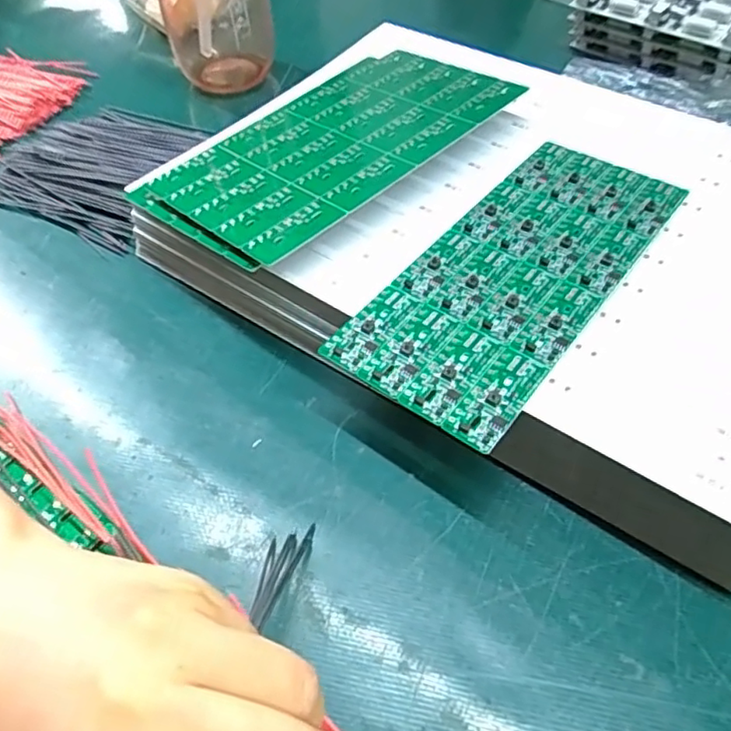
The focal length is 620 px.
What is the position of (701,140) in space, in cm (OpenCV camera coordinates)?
(17.8, -11.9, 32.8)

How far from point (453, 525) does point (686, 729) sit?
9.8 centimetres

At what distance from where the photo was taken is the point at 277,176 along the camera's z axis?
0.31 metres

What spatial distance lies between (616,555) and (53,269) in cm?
31.7

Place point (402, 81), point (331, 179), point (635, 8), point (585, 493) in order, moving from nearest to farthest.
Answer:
point (585, 493) < point (331, 179) < point (402, 81) < point (635, 8)

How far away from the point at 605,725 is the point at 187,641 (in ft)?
0.46

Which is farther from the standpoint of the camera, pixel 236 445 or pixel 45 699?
pixel 236 445

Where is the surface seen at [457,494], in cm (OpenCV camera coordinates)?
(3.8, 5.3, 25.3)

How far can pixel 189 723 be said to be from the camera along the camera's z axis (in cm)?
14.0

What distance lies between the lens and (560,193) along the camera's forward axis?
0.31 m

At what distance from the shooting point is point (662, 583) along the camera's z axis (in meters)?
0.23

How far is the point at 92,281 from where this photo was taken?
339mm

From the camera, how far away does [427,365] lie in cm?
24.6

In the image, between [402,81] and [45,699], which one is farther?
[402,81]

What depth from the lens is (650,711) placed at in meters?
0.20

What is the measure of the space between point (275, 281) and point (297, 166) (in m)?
0.07

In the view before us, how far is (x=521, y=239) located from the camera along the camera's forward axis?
0.955ft

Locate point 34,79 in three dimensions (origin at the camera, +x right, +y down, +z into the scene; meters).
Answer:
(-0.247, -0.213, 0.461)

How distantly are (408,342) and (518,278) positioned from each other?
2.45 inches

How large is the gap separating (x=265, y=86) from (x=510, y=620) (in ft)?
1.35

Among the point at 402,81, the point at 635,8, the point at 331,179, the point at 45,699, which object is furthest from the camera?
the point at 635,8

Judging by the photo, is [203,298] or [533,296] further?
[203,298]

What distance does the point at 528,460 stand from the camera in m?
0.25
